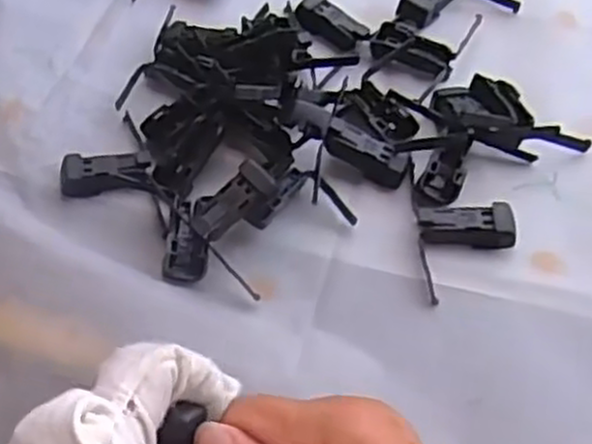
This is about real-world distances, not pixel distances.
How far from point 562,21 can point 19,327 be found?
14.12 inches

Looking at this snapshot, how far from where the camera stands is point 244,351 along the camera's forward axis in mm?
351

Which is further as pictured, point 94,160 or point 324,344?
point 94,160

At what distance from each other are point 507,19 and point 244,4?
0.159 meters

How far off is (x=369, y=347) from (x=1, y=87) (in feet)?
0.826

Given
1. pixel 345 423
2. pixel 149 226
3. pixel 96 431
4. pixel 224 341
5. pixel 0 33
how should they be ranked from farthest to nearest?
pixel 0 33 > pixel 149 226 > pixel 224 341 > pixel 345 423 > pixel 96 431

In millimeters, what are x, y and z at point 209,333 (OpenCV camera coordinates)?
(-40, 51, 354)

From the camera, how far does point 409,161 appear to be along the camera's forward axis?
0.419 meters

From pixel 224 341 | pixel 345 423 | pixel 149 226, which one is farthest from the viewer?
pixel 149 226

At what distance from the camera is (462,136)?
0.417m

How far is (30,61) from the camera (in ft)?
1.449

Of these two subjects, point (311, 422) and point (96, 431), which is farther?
point (311, 422)

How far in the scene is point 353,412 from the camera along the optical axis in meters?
0.259

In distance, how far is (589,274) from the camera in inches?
15.54

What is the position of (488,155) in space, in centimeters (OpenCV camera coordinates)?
(10.2, -3.6, 43.8)

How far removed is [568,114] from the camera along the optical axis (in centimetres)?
45.4

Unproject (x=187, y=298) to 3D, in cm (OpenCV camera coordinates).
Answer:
(-5.2, 3.7, 36.7)

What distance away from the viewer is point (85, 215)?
0.398 meters

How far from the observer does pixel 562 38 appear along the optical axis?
0.481m

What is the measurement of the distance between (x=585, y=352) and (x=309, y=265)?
129 millimetres

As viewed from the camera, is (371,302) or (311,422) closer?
(311,422)

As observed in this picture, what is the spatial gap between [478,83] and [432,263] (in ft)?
0.374

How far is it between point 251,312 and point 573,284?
0.504 ft
